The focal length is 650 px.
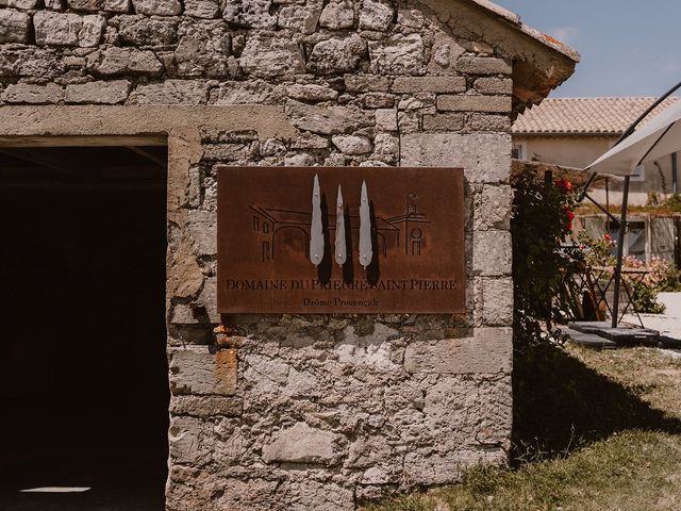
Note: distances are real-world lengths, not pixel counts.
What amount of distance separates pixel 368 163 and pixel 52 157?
285 centimetres

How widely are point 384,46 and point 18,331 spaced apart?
5.74 m

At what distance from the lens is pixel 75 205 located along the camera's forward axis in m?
7.94

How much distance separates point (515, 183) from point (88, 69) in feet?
9.72

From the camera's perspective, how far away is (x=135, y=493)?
178 inches

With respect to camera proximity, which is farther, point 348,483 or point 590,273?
point 590,273

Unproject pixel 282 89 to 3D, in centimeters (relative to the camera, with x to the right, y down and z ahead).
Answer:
(-34, -97, 381)

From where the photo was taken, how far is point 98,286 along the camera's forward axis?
802 centimetres

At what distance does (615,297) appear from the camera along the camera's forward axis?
24.9 feet

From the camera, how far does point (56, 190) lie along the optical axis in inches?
283

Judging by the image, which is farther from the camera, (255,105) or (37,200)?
(37,200)

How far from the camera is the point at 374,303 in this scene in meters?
3.75

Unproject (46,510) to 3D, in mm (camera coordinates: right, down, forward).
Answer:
(-1910, 1654, 4207)

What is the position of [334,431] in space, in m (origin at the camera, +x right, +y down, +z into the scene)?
(-0.03, 1.02, 3.76)

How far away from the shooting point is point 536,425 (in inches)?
177

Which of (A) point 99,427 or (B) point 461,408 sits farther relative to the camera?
(A) point 99,427

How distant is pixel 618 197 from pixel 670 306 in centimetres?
940

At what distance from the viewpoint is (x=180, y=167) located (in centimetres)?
377

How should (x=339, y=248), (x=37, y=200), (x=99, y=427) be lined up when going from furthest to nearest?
(x=37, y=200), (x=99, y=427), (x=339, y=248)

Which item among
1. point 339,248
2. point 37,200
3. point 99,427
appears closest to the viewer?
point 339,248

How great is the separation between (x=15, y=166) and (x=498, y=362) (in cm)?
489

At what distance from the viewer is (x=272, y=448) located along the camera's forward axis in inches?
148

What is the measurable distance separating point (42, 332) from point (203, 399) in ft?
15.5
